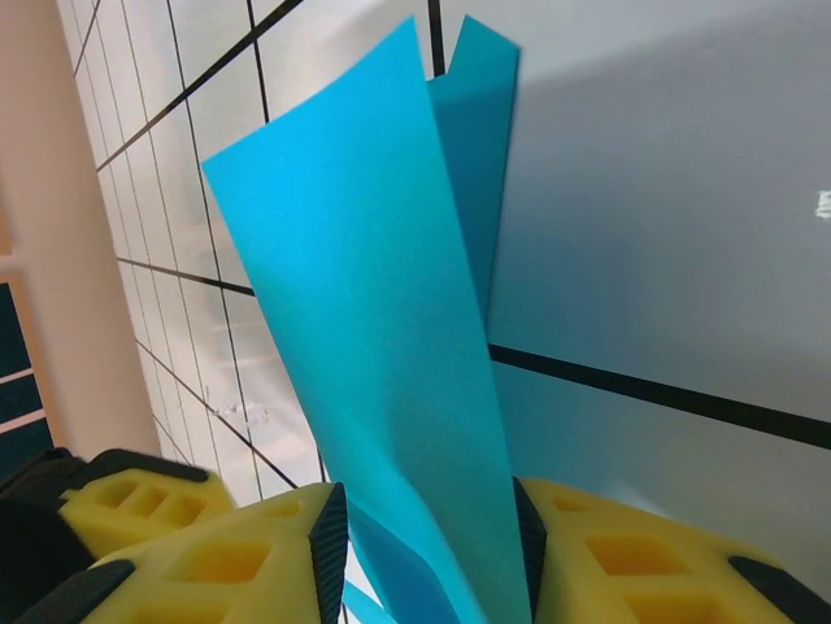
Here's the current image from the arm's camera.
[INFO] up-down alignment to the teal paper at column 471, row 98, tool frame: 0.07 m up
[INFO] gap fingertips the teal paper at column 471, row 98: 0.08 m
